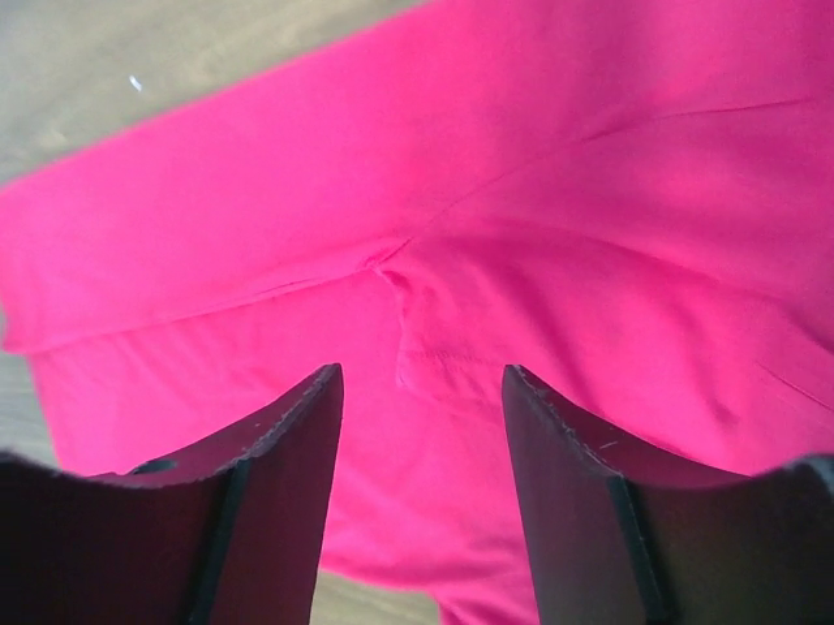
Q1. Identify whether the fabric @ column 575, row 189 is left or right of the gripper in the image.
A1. right

